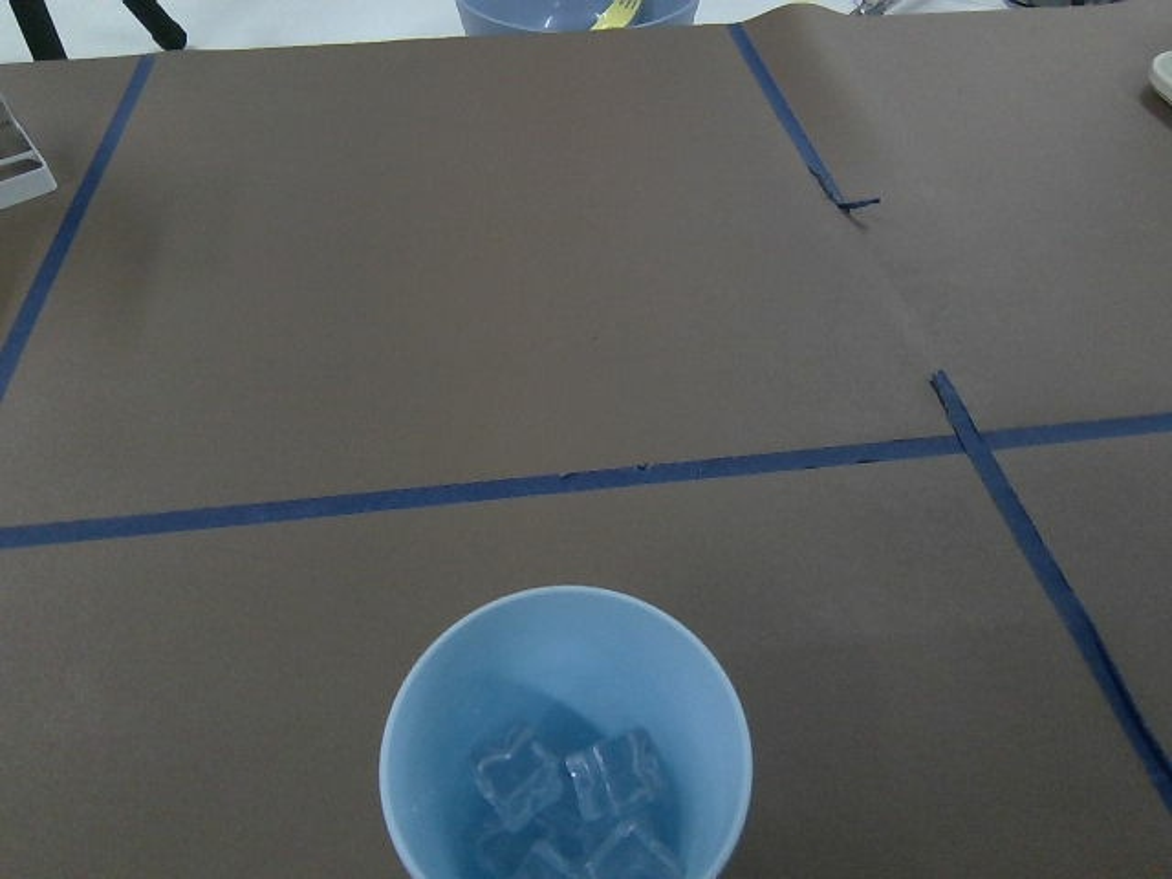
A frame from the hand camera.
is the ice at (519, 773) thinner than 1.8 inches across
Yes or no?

yes

